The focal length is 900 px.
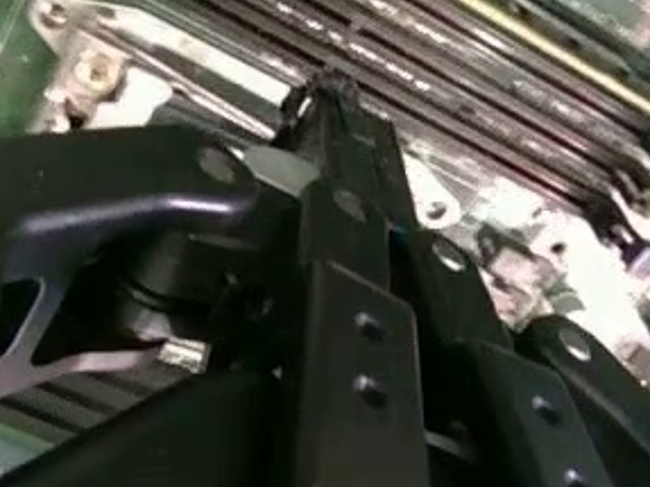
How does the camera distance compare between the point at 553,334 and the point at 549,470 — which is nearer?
the point at 549,470

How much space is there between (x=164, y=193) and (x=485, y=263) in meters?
0.12

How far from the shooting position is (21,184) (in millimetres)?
93

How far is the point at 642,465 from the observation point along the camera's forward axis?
0.11m

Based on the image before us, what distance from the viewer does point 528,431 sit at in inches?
3.58

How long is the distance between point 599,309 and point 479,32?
8.3 centimetres

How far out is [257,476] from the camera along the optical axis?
0.262ft

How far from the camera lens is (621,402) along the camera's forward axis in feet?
0.38

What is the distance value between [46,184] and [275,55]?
9.7cm

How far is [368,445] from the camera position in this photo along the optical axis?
7.9 cm

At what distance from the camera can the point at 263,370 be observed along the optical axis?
95mm

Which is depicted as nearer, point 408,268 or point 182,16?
point 408,268

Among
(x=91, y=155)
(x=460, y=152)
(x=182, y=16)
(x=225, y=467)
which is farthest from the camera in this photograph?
(x=460, y=152)

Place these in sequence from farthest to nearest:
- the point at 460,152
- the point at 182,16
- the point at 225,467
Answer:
the point at 460,152
the point at 182,16
the point at 225,467

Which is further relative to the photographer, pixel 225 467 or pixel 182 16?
pixel 182 16

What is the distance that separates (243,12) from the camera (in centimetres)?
17.7

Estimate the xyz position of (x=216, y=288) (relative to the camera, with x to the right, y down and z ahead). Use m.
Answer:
(-0.014, 0.006, 0.114)

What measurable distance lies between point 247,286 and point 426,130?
92 millimetres

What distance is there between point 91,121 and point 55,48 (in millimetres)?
17

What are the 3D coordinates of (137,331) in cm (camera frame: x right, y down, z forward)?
(-2.4, 1.1, 11.2)

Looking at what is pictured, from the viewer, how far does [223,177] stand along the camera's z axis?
0.11 metres

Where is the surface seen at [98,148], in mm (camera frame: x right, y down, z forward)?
(-27, -11, 105)

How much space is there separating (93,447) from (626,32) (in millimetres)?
153
